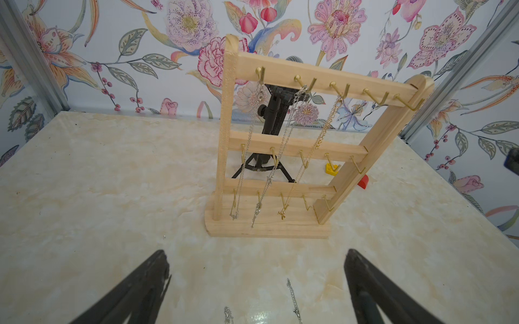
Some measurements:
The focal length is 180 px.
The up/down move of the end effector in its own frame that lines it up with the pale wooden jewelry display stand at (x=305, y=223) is 18 centimetres down.
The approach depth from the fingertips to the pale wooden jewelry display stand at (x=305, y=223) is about 20 centimetres.
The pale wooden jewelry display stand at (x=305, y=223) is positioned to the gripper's right.
